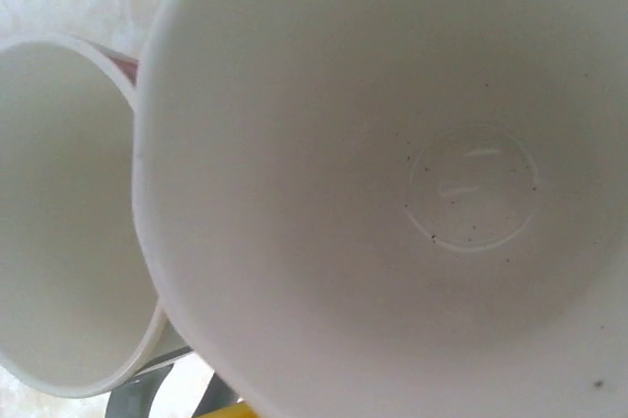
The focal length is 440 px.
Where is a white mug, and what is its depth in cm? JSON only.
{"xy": [84, 322], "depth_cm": 12.6}
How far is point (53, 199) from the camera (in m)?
0.132
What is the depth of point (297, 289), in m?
0.091
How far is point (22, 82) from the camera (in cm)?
10.2
